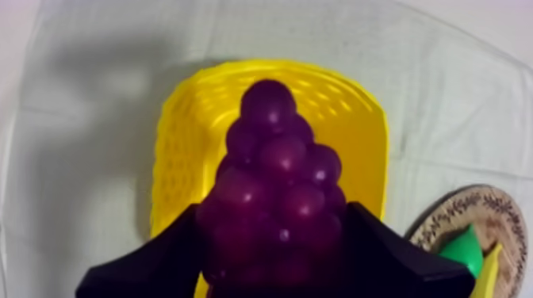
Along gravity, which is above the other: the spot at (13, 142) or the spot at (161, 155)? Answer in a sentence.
Of the spot at (13, 142) and the spot at (161, 155), the spot at (161, 155) is higher.
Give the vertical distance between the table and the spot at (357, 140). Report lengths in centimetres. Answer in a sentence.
Relative to the table, the height of the spot at (357, 140) is 7.1 cm.
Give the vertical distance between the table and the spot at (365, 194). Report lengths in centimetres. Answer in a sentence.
Measured up from the table, the spot at (365, 194) is at 8.6 cm.
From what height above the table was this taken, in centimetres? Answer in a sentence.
The lens's height over the table is 34.6 cm.
